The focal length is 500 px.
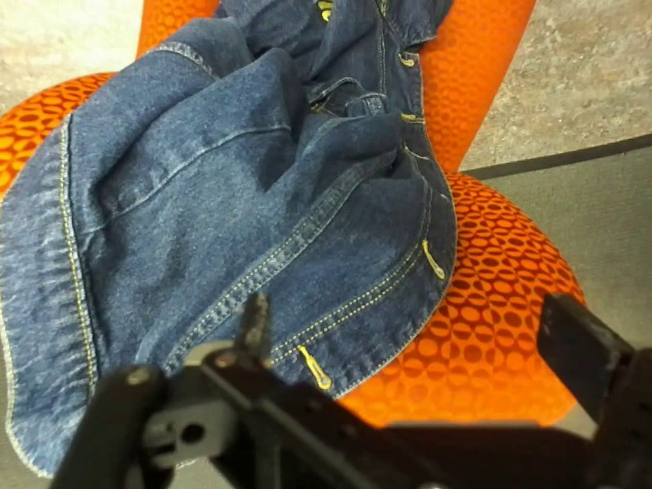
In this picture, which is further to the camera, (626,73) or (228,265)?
(626,73)

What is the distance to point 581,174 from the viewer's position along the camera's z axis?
54.23 inches

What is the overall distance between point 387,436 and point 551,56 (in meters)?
1.418

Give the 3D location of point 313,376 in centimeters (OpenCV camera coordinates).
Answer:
(-0.8, 7.7, 28.9)

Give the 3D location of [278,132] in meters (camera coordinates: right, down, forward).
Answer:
(-0.031, -0.072, 0.321)

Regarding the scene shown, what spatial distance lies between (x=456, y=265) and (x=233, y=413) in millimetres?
306

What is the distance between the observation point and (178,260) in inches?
11.37

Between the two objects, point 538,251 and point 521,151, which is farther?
point 521,151

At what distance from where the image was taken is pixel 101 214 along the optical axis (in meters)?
0.280

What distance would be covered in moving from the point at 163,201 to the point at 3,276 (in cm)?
9.3

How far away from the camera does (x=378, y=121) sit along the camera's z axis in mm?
384

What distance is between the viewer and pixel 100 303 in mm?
282

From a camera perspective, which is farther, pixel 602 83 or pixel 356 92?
pixel 602 83

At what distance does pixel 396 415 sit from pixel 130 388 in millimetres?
246

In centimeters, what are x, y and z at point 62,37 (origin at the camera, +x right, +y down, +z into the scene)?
(-60.7, -47.6, 112.3)

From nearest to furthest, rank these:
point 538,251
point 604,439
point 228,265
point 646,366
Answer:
point 604,439, point 646,366, point 228,265, point 538,251

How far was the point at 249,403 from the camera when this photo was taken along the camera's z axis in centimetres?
9.5

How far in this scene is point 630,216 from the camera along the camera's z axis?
4.689 ft

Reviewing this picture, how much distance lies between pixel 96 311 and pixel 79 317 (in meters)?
0.011

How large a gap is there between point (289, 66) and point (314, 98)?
0.170 m

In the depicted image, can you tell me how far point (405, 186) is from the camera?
34.9 cm

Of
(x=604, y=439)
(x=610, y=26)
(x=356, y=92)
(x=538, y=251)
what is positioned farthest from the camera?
(x=610, y=26)

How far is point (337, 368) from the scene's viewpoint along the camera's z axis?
29.4 cm
